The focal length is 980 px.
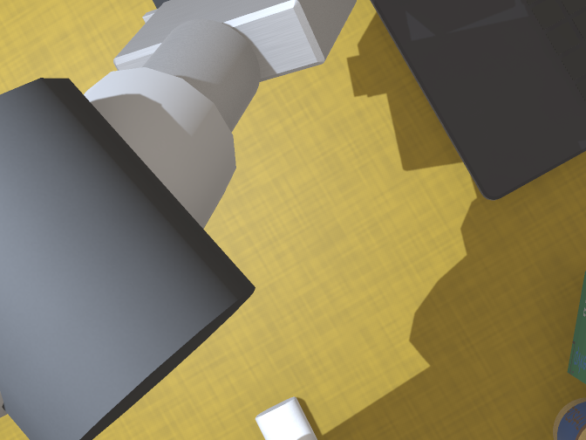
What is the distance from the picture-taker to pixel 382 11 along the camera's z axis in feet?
2.135

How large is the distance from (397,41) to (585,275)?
19.6 centimetres

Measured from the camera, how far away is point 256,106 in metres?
0.668

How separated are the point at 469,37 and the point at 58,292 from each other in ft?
1.498

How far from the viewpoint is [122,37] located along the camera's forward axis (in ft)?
2.219

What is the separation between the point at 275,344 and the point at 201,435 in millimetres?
80

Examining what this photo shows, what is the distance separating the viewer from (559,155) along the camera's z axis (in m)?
0.639

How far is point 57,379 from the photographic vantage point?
247mm

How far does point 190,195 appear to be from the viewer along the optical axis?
0.298m

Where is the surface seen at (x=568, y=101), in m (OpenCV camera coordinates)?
(0.178, -0.076, 0.640)

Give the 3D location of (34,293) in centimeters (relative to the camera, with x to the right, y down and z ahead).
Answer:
(-6.5, 1.9, 24.7)

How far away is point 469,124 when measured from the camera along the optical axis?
644 mm

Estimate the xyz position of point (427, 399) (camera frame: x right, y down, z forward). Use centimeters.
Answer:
(8.9, 11.9, 65.4)

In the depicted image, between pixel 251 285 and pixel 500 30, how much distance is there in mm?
419

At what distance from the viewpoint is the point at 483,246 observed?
0.654m

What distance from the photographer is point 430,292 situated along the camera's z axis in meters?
0.655
